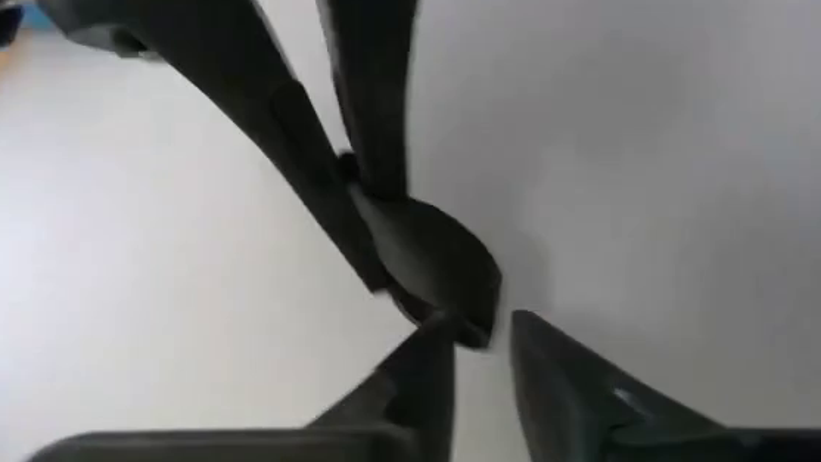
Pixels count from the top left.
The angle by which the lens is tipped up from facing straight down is 28 degrees.
